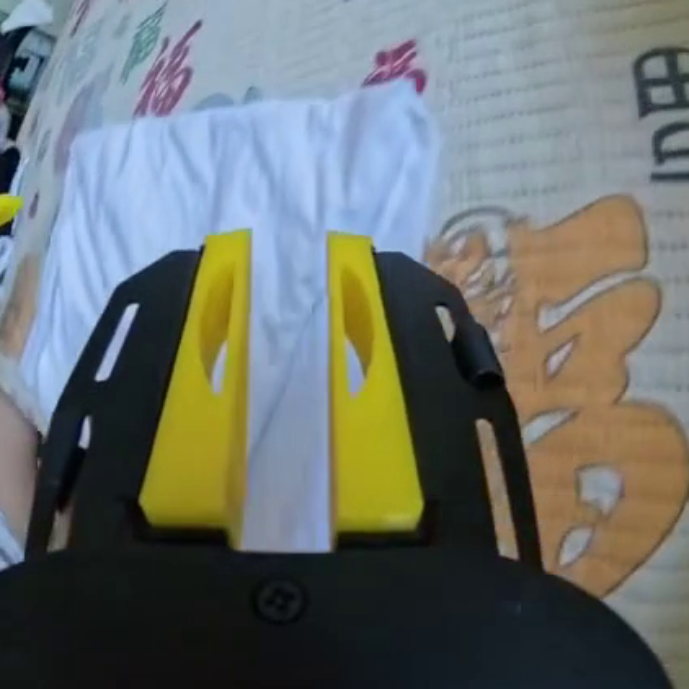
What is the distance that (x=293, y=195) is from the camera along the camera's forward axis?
0.863ft

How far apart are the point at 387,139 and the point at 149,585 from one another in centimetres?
22.8

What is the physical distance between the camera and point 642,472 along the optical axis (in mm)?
158

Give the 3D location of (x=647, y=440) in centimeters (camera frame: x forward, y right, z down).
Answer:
(15.8, 11.7, 4.1)

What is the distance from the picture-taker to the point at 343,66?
258 millimetres

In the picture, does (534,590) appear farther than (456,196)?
No

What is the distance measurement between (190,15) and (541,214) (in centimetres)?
43.2

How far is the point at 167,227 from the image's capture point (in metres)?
0.349

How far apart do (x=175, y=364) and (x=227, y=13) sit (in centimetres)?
41.1

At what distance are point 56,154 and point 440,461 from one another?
0.769 m

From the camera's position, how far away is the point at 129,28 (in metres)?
0.498

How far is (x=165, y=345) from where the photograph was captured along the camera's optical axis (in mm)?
82

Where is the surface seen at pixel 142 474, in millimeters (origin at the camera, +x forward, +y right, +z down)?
(65, -30, 21)

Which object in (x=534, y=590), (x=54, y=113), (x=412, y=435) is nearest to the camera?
(x=534, y=590)

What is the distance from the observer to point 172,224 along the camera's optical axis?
13.52 inches

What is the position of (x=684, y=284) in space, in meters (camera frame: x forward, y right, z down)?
(0.154, 0.135, -0.017)

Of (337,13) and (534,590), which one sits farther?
(337,13)

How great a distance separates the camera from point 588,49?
174mm

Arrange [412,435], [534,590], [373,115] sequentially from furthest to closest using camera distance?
[373,115] > [412,435] > [534,590]

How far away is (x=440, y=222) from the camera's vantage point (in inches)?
8.46

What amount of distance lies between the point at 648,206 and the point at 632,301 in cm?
4.0

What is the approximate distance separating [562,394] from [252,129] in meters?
0.249

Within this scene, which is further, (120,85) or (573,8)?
(120,85)
